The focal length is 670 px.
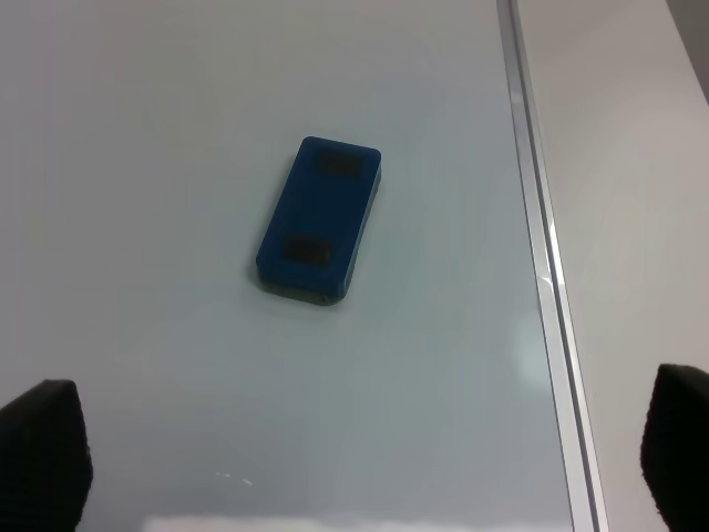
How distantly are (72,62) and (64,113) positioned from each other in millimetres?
60

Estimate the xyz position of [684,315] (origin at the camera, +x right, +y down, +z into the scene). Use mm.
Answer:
(205, 28, 416)

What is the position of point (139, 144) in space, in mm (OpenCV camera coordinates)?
(-156, -92, 493)

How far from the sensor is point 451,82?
54.3 centimetres

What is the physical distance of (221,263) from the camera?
1.421 feet

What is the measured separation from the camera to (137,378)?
38.4 cm

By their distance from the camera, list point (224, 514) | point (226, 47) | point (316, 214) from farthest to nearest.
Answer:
point (226, 47)
point (316, 214)
point (224, 514)

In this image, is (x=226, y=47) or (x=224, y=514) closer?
(x=224, y=514)

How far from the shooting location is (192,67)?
21.54 inches

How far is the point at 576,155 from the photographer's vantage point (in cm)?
49.9

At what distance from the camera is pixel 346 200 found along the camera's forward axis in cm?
42.8

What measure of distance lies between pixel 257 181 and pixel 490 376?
0.21 meters

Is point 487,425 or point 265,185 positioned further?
point 265,185

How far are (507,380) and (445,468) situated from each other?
65 mm

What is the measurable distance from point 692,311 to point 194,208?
12.96 inches

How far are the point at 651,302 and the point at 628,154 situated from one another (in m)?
0.13

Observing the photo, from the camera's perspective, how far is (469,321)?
409mm

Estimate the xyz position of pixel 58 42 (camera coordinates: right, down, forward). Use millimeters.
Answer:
(-244, -189, 560)

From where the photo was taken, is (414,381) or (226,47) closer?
(414,381)

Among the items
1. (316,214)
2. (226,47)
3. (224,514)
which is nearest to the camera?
(224,514)

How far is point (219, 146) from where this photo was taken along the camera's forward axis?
1.622 ft

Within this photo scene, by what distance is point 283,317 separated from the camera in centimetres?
41.0

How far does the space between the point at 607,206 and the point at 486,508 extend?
0.23 metres
